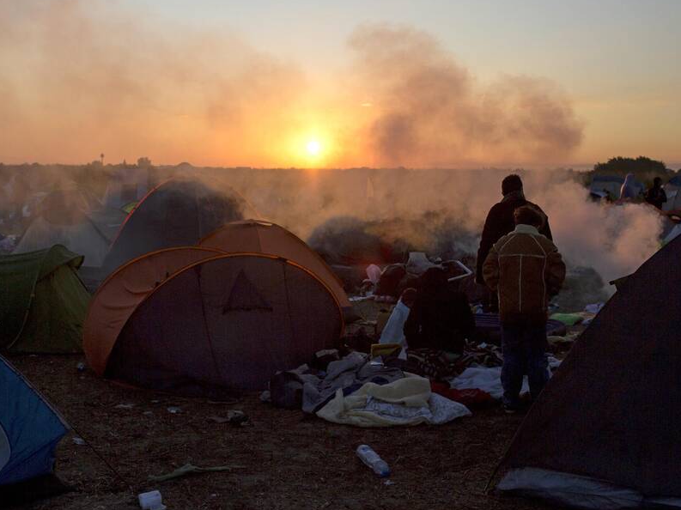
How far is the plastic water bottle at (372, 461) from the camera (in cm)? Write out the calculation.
Edge pixels: (357, 446), (389, 476)
True size ≈ 32.0 cm
Size in the image = √((389 − 357)² + (476 − 446)²) = 44 px
Focal length ≈ 760 px
Distance from the camera = focal length × true size / size in the image = 760 × 32.0 / 44 = 552.7 cm
